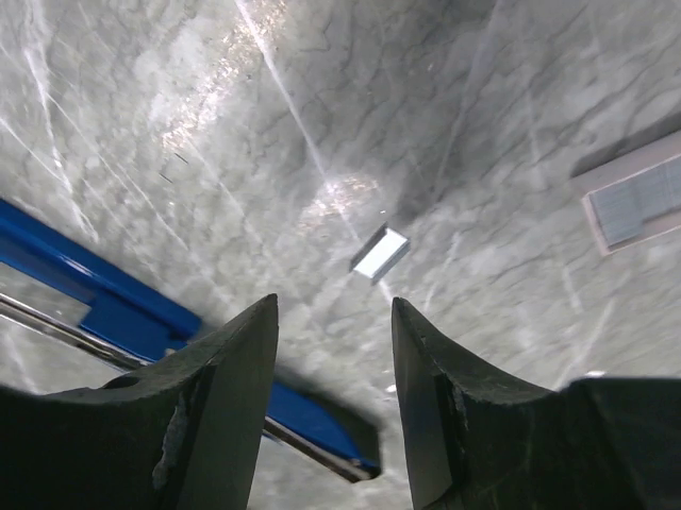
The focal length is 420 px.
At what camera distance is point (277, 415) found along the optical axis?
218mm

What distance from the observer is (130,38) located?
13.6 centimetres

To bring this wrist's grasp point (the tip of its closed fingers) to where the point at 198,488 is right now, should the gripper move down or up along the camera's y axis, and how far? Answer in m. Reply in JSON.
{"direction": "down", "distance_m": 0.024}

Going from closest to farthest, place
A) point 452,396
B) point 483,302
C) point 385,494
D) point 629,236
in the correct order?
point 452,396 < point 629,236 < point 483,302 < point 385,494

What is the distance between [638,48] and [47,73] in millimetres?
194

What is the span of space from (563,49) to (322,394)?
206 millimetres

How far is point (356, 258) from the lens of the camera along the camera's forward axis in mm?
183

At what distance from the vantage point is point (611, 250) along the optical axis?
6.07 inches

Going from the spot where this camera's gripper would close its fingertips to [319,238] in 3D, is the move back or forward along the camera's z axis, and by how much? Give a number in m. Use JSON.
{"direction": "forward", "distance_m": 0.029}

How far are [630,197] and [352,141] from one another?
3.86 inches

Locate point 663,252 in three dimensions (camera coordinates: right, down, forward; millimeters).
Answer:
(129, 0, 169)

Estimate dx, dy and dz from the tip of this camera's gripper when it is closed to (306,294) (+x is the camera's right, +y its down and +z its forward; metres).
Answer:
(-0.014, 0.002, 0.049)

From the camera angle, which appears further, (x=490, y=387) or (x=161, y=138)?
(x=161, y=138)

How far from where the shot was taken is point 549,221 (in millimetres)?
165

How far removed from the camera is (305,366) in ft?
0.760

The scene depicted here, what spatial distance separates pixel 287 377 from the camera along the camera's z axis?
239 millimetres

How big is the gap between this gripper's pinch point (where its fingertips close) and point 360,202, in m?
0.043

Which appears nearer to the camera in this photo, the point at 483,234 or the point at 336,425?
the point at 483,234

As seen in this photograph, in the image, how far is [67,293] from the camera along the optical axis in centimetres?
18.5

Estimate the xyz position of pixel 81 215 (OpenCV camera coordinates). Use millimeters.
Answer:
(-116, -16, 180)

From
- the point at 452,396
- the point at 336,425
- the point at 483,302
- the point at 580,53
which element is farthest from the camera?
the point at 336,425

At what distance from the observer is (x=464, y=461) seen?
0.058 meters

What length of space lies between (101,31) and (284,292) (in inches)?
4.81

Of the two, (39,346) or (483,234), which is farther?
(39,346)

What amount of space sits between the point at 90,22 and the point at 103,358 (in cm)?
13.9

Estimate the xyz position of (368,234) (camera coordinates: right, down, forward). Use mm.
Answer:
(8, -8, 175)

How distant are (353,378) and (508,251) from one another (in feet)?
0.372
